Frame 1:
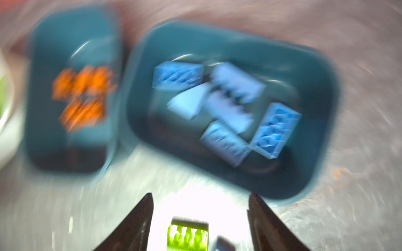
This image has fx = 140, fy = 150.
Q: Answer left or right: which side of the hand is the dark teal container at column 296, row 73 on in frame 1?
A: right
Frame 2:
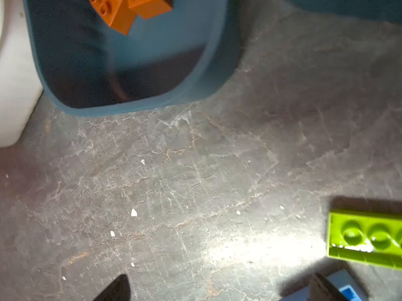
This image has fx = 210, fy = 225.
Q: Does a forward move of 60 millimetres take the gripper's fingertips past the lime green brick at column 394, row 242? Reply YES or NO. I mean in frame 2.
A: YES
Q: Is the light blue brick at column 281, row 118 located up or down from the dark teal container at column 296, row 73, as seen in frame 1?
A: down
